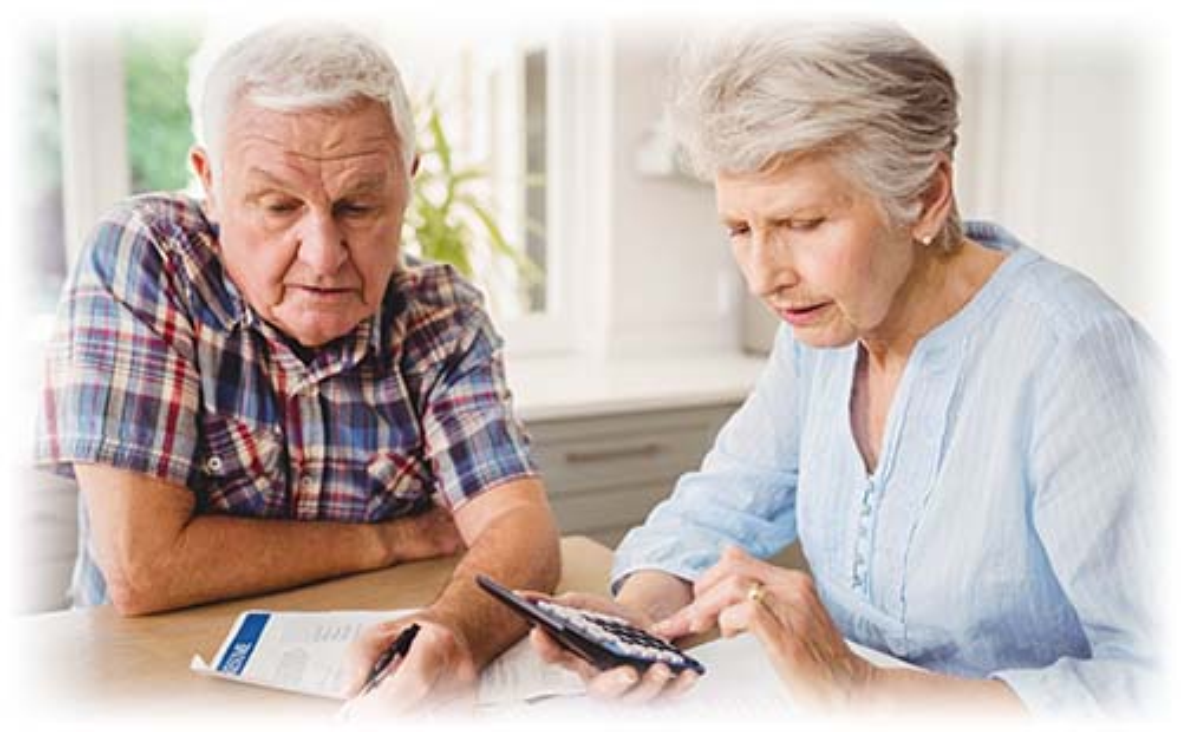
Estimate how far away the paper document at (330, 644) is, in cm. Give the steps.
Edge pixels: (190, 661), (573, 674)
True size ≈ 36.2 cm
Apparent size = sqrt((573 - 190)^2 + (674 - 661)^2) = 383 px
Focal length ≈ 1240 px
Distance from the camera = focal length * true size / apparent size = 1240 * 36.2 / 383 = 117.2 cm
